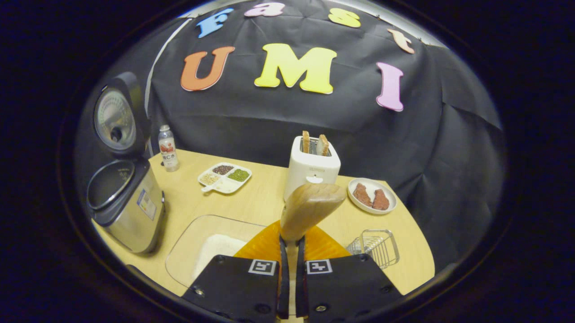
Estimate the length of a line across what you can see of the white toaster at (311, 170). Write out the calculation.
Real span: about 11.7 cm
Edges: (288, 167), (337, 175)
Span in pixels = sqrt((337 - 288)^2 + (175 - 167)^2) = 50 px
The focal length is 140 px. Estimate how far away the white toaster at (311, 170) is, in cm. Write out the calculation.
Depth = focal length * real span / span in pixels = 140 * 11.7 / 50 = 32.8 cm
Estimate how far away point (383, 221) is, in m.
0.339
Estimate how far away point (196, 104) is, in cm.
55.6
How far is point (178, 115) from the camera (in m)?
0.570
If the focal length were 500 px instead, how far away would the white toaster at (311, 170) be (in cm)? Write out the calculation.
Depth = focal length * real span / span in pixels = 500 * 11.7 / 50 = 117.0 cm
